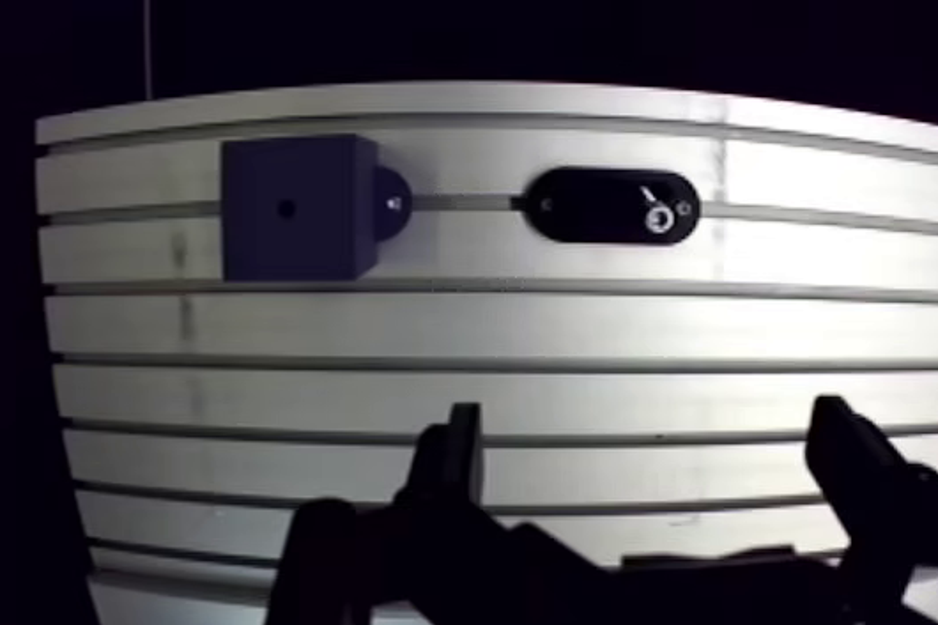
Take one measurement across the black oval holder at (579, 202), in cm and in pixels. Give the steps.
True size ≈ 4.5 cm
Edges: (606, 243), (608, 169)
Apparent size = √((608 - 606)² + (243 - 169)²) = 74 px
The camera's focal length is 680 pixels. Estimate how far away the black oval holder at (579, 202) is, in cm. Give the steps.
Depth = focal length × true size / apparent size = 680 × 4.5 / 74 = 41.4 cm
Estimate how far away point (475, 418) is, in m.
0.156
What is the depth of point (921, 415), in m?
0.445
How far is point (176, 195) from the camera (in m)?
0.390
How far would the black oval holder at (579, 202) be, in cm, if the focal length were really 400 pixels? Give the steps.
Depth = focal length × true size / apparent size = 400 × 4.5 / 74 = 24.3 cm
